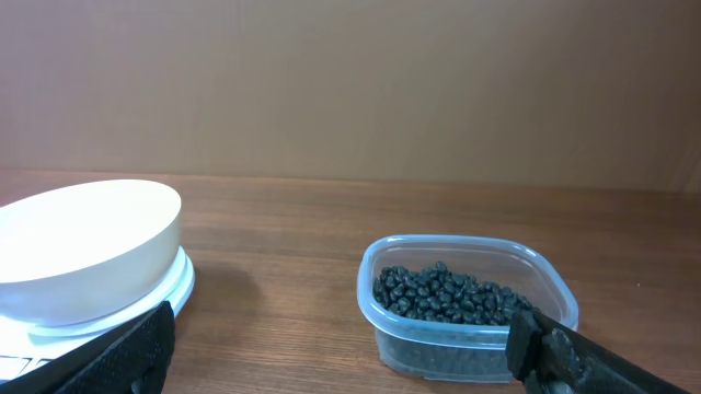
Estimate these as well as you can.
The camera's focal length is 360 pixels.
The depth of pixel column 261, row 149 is 62.2 centimetres.
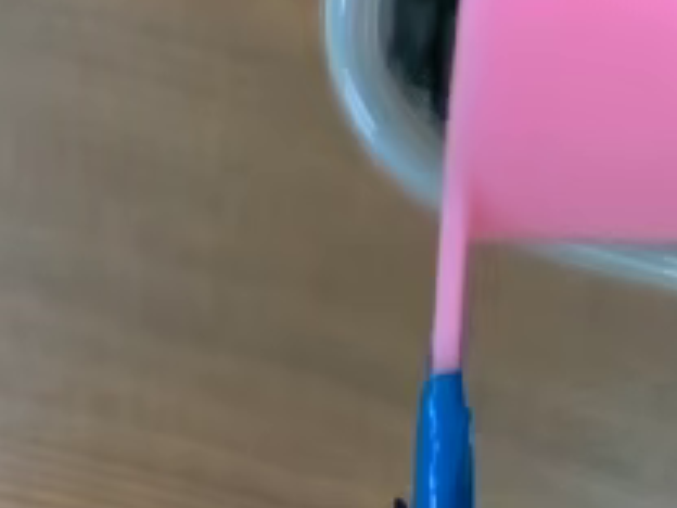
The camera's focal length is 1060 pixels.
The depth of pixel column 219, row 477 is 30.9 centimetres.
